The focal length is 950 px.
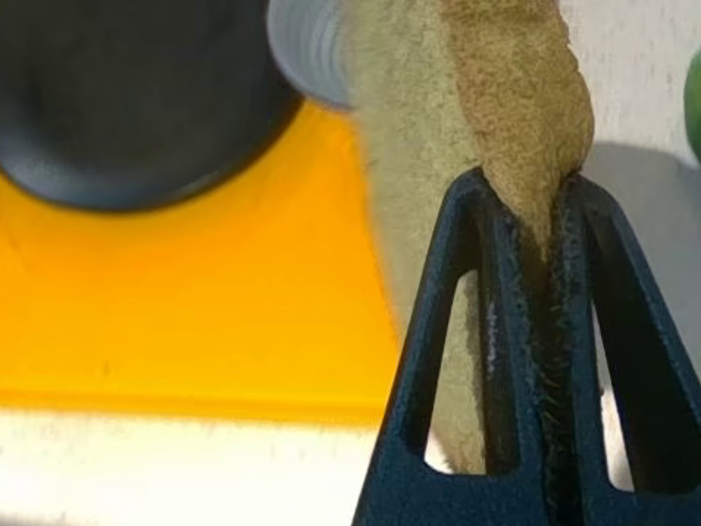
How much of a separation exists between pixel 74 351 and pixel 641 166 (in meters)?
0.30

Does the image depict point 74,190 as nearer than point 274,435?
No

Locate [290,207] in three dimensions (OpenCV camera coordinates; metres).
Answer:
(-0.029, -0.029, 0.496)

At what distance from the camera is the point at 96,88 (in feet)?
1.75

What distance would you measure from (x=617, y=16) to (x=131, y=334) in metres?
0.30

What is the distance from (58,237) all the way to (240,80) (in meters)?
0.13

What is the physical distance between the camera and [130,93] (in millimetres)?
529

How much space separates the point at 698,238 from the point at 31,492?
1.142 ft

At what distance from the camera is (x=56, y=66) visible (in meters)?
0.54

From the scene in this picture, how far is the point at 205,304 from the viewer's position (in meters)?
0.49

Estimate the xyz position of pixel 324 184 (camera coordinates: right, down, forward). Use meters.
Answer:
(-0.012, -0.041, 0.495)

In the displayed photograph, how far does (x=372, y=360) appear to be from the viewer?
1.515 ft

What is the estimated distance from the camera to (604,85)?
0.47 metres

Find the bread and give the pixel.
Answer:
(468, 27)

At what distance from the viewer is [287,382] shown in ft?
1.54

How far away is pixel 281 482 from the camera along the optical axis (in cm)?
45.6
